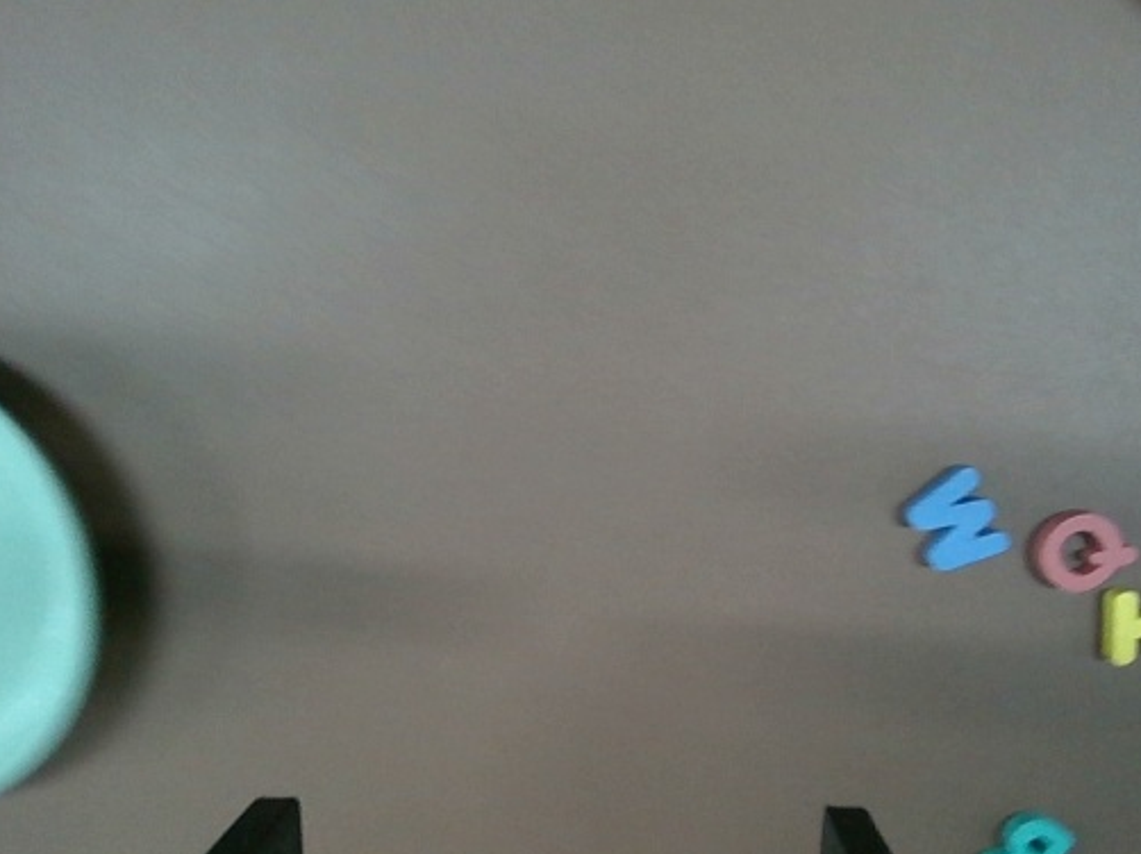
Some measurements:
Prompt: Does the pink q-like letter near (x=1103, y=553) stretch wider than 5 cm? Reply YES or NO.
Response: NO

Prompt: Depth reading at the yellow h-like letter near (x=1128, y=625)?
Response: around 36.0 cm

